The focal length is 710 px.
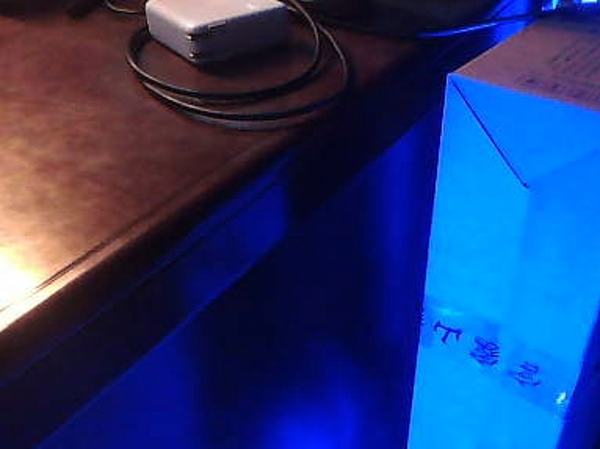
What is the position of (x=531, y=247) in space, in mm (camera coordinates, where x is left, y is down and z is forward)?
(-136, 14, 413)

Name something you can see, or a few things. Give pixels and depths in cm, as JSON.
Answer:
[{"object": "blue carton", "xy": [545, 290], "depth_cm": 41.9}]

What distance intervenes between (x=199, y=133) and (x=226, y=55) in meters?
0.106

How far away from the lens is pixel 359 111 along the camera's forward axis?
1.522 ft

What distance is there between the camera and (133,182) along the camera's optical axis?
1.243ft

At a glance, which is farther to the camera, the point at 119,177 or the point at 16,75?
the point at 16,75

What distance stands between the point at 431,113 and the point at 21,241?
34.9cm

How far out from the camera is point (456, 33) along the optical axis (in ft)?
1.739

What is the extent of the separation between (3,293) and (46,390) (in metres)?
0.044

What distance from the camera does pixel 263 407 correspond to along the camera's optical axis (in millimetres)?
603

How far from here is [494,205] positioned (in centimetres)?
41.7

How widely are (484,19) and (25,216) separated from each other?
388mm

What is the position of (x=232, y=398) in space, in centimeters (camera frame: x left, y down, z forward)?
(5.3, 13.6, 55.4)

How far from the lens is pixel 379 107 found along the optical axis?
48.4cm

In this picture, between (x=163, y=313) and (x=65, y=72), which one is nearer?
(x=163, y=313)

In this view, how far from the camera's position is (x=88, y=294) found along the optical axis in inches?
12.23

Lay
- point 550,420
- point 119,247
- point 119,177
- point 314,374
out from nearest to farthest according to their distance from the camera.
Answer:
point 119,247 → point 119,177 → point 550,420 → point 314,374

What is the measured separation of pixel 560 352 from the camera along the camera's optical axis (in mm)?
433
